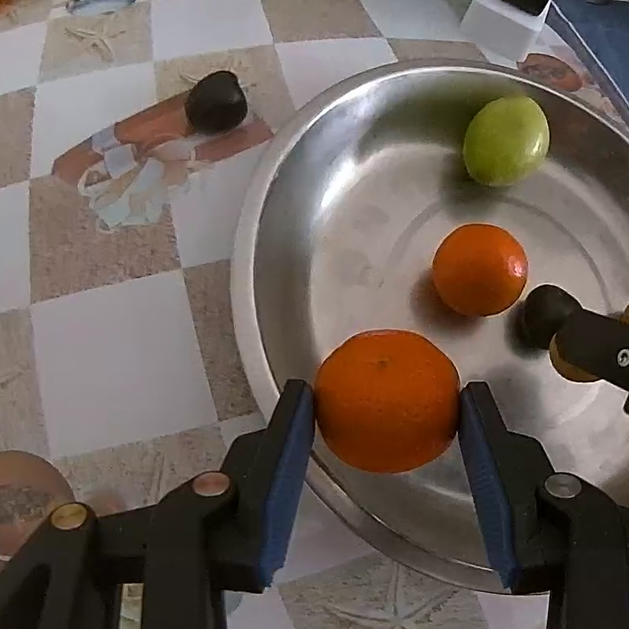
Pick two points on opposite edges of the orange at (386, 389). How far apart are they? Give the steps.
Real size ≈ 3.7 cm
Endpoints: (386, 330), (386, 472)
Apparent size = 472 − 330 = 142 px
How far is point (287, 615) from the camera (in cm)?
13.3
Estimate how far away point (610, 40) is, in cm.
34.8
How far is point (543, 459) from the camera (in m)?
0.09
